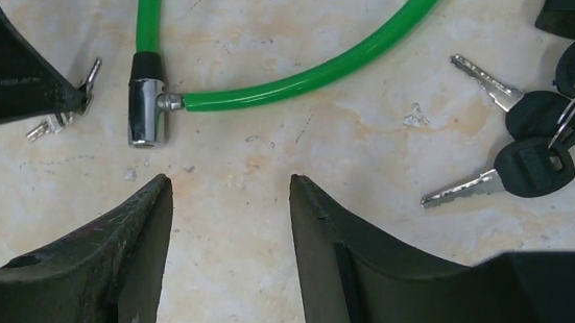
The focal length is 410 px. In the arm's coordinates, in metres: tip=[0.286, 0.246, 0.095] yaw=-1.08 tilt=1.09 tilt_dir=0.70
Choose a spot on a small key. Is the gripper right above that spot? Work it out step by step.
Small key: at (530, 170)
Spot straight below the gripper: (290, 189)
Gap right in the picture ~ 0.110 m
Gap up in the picture ~ 0.007 m
Picture right, in the arm's axes = (cos(yaw), sin(yaw)) = (cos(-1.08), sin(-1.08)) = (0.471, -0.882)
Picture up, in the arm's axes = (-sin(yaw), cos(yaw)) = (0.882, 0.471)
Move = gap right * picture right + gap up * picture up = 0.110 * (0.471, -0.882) + 0.007 * (0.882, 0.471) = (0.058, -0.094) m
New position = tip + move = (0.286, 0.246) + (0.058, -0.094) = (0.344, 0.152) m
Length of the move = sqrt(0.058**2 + (-0.094)**2) = 0.110 m
Lined up (within 0.02 m)? 0.110 >= 0.02, so no
